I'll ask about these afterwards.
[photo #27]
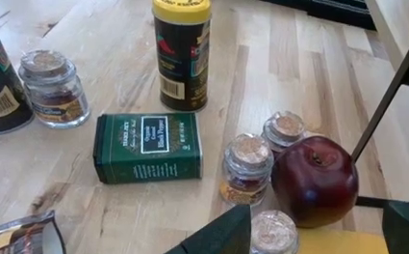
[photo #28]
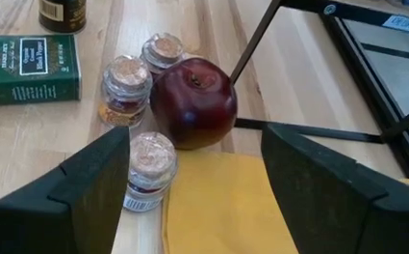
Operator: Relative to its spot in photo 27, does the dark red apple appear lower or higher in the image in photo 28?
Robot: higher
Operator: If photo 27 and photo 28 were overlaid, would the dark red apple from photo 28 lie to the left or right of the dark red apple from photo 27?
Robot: left
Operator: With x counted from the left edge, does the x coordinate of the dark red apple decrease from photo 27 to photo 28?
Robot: yes
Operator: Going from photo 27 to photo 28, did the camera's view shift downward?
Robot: yes
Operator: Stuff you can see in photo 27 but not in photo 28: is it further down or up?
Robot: up
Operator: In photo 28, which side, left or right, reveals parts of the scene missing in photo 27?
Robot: right
